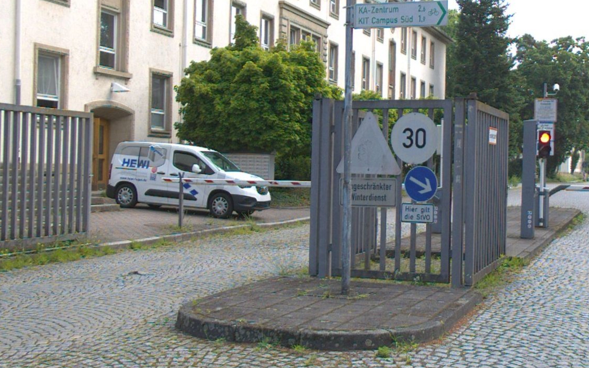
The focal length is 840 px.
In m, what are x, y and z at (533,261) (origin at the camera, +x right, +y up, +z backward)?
(3.77, -1.17, -13.09)

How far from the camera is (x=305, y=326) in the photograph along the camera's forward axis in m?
7.07

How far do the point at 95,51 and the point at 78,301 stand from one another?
18469 mm

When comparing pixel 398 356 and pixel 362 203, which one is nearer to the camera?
pixel 398 356

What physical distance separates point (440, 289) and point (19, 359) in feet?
14.3

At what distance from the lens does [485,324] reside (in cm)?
788

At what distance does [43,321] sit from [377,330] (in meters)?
3.38

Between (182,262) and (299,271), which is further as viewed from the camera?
(182,262)

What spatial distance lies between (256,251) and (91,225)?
16.2 ft

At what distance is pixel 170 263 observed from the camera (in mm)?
12971

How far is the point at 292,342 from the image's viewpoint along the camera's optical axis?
686cm

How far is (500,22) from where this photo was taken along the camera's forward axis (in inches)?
2692

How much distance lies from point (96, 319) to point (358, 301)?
254 centimetres

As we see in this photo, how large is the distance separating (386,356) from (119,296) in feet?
13.5

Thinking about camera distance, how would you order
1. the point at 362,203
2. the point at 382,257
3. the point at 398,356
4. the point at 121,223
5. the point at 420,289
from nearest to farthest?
the point at 398,356
the point at 420,289
the point at 362,203
the point at 382,257
the point at 121,223

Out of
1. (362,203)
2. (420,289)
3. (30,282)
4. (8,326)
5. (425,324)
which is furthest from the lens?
(30,282)

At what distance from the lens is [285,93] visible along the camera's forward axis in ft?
86.2

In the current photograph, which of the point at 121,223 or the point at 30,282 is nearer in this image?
the point at 30,282

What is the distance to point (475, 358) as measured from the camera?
261 inches

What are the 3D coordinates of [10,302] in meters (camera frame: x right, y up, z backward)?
(-3.08, -1.23, -9.53)

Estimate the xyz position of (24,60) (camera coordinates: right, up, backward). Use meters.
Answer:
(-7.42, 3.24, -23.92)

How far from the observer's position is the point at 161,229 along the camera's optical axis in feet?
60.8

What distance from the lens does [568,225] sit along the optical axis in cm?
2076
